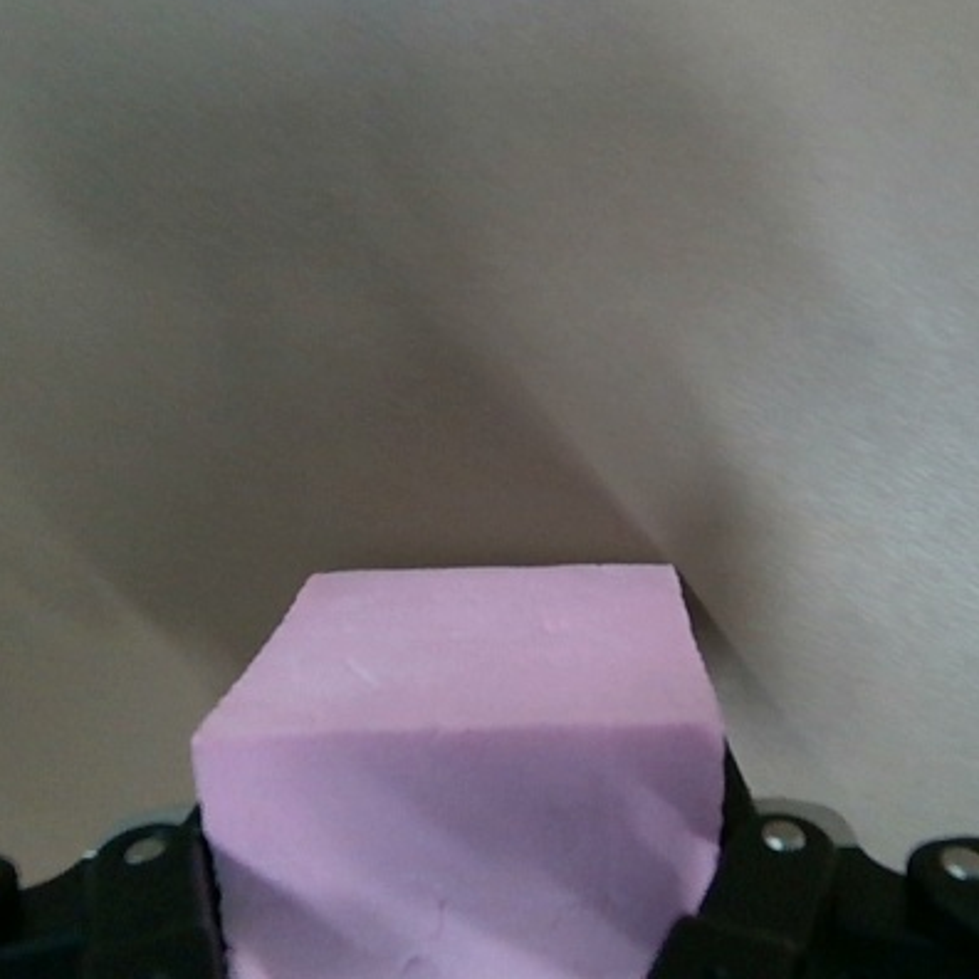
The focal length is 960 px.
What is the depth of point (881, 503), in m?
0.165
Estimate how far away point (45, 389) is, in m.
0.175
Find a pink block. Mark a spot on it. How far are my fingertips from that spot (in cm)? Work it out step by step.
Where the fingertips would meet: pixel (492, 738), depth: about 16.4 cm
Pink block: pixel (463, 767), depth: about 11.1 cm
Forward = object depth - fingertip depth = 11.1 - 16.4 = -5.3 cm
Right of the fingertips: about 0.0 cm
Down from the fingertips: about -1.6 cm
Straight-line distance = sqrt(forward^2 + right^2 + down^2) = sqrt((-5.3)^2 + 0.0^2 + (-1.6)^2) = 5.5 cm
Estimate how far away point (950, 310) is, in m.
0.159
